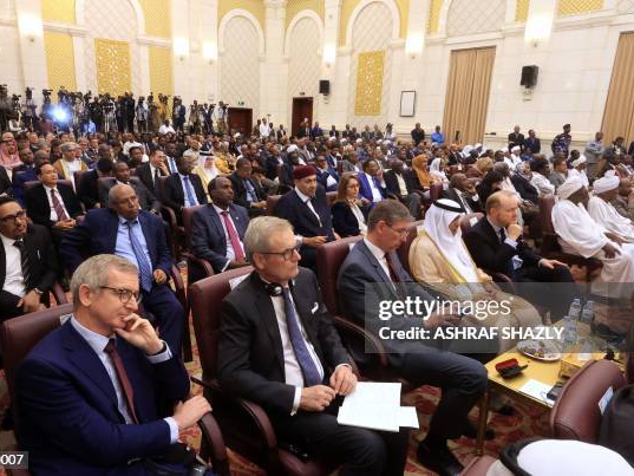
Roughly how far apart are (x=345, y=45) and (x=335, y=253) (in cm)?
1529

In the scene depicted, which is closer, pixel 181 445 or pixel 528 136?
pixel 181 445

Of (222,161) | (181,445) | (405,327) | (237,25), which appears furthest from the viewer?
(237,25)

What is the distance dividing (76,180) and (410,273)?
13.7 ft

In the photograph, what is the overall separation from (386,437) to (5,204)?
2392 millimetres

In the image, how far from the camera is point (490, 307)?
9.39 ft

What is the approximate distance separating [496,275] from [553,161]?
5484 mm

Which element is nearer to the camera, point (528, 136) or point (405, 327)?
point (405, 327)

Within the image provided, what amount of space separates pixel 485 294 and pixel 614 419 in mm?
1704

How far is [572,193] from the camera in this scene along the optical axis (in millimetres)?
4084

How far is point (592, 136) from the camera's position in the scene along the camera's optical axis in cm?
1137

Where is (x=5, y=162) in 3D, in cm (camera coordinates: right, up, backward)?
(-449, 109, -626)

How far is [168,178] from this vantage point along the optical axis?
514cm

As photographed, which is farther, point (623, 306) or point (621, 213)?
point (621, 213)

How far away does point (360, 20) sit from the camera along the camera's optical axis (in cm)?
1568

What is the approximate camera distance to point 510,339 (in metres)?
2.64

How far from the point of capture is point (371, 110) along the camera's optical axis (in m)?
15.9

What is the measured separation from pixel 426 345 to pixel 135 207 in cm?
205

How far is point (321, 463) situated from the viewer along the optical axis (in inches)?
65.2

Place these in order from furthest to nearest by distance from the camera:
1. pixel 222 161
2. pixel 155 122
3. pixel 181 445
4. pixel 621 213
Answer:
pixel 155 122, pixel 222 161, pixel 621 213, pixel 181 445

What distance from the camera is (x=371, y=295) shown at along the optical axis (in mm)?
2362

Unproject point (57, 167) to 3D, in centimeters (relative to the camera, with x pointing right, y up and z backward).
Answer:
(-340, 93, -572)

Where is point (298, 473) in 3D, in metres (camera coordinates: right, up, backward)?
(-0.07, -0.83, -1.58)
